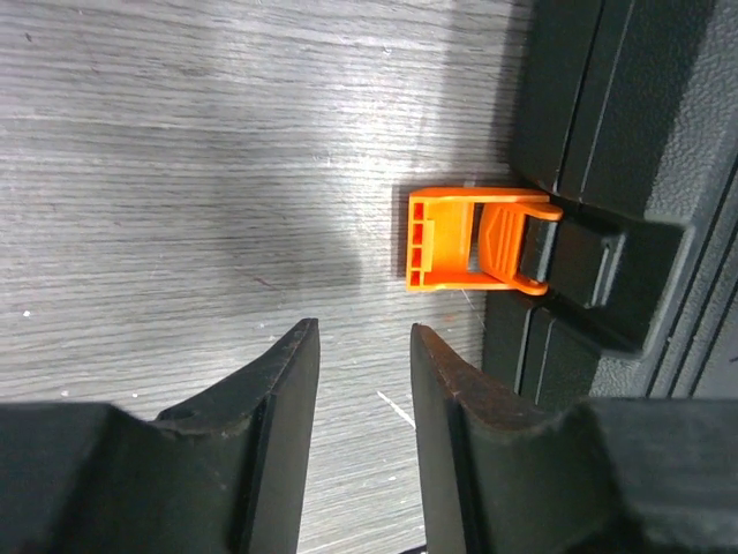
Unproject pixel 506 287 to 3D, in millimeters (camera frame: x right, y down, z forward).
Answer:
(51, 3, 166)

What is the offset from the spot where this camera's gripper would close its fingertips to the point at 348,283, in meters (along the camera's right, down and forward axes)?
(-0.005, -0.015, 0.015)

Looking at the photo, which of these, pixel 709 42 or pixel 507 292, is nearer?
pixel 709 42

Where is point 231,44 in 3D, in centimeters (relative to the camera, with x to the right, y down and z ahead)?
(-3.6, -6.1, 11.7)

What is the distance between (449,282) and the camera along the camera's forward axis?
0.165 m

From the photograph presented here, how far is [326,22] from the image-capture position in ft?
0.403

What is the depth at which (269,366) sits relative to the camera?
3.99 inches

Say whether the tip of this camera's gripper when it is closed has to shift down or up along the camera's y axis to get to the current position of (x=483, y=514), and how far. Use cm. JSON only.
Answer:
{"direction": "down", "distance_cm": 1.6}

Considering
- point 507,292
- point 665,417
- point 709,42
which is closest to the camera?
point 665,417

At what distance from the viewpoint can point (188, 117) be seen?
0.120 m

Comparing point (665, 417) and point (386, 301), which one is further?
point (386, 301)

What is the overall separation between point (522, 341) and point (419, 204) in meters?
0.063

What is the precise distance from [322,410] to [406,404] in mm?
41

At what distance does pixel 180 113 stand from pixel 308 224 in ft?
0.161

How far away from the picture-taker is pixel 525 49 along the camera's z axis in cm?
14.9

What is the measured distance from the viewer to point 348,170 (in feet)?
0.474

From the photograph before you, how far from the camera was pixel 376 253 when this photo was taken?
163 millimetres

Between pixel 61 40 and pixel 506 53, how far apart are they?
12.6cm

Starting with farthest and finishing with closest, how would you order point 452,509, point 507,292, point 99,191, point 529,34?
point 507,292, point 529,34, point 99,191, point 452,509

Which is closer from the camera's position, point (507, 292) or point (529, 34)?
point (529, 34)

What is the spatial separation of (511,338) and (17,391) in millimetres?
166

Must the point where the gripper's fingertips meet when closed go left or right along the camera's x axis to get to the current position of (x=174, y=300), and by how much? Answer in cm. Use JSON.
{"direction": "left", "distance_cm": 5.9}

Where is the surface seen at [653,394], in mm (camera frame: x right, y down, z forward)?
(95, 39, 150)

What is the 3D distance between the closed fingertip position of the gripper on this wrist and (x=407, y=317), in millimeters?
38

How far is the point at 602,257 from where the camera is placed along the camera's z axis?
0.132 meters

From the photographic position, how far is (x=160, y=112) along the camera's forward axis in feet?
0.385

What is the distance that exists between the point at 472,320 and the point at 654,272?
0.268ft
